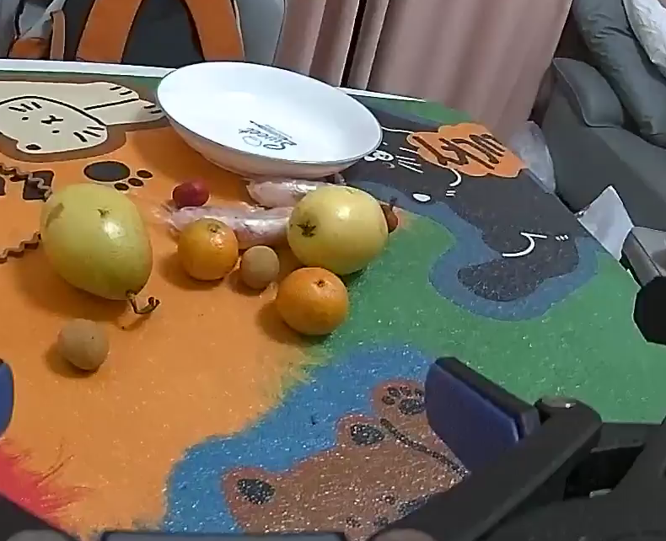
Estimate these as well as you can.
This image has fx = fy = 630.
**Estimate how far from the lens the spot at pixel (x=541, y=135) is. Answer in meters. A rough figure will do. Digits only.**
2.24

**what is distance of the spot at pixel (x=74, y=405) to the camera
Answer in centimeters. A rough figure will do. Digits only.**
30

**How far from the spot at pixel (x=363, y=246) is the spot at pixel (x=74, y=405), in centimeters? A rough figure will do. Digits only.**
21

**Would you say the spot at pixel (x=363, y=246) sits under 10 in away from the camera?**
No

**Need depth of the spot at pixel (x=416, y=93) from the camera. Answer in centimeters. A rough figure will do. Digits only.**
205

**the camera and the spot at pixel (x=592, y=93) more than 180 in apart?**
No

